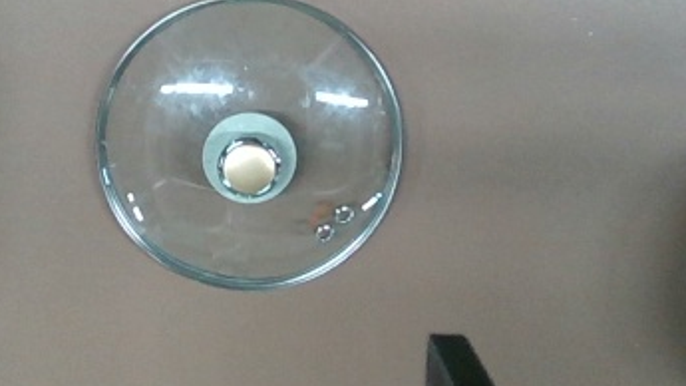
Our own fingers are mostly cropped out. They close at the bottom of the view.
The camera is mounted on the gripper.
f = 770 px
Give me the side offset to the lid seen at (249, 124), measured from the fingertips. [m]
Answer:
0.010 m to the right
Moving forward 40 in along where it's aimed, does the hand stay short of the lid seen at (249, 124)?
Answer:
No
